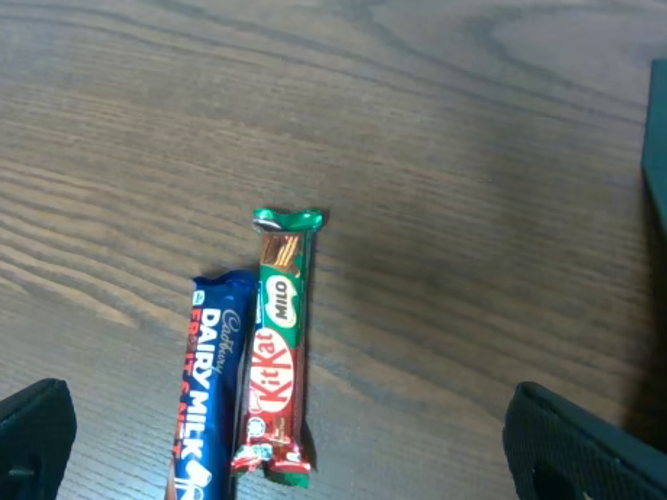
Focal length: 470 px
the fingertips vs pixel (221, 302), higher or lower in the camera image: Lower.
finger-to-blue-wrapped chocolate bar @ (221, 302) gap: 158 mm.
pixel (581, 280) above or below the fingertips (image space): Above.
